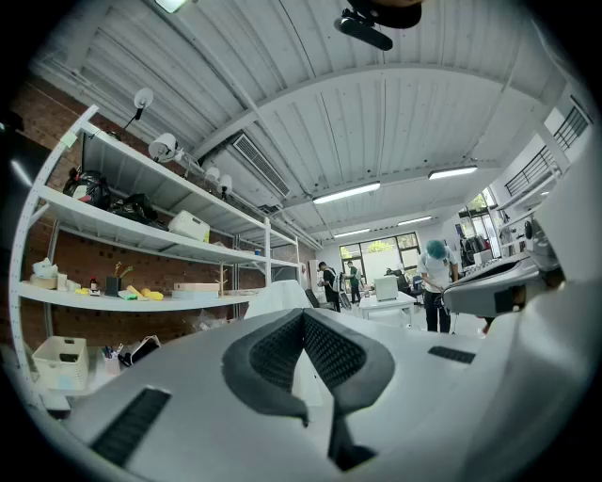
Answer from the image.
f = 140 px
Distance of the surface at (365,117) from the lens? Round it. Spell it out. -> One hundred thirty-one centimetres.
Check whether the distance from the camera to the garment at (273,296) is below 20 centimetres. Return a boolean. -> False
closer to camera: the surface at (200,135) or the surface at (274,243)? -> The surface at (200,135).
Determine whether the surface at (391,294) is located at a distance greater than 200 centimetres from the camera. Return a boolean. -> False
Along the viewing direction, how far away is the surface at (269,117)? Round it. Spell it out. -> One hundred twenty-eight centimetres.
If you measured straight from the surface at (401,187) to the garment at (273,296) with a ruler, what would you get? Round it. Spell it out. -> Three hundred fifty-three centimetres.
Determine whether the surface at (353,162) is located at a distance greater than 400 centimetres from the camera. Return a boolean. -> False
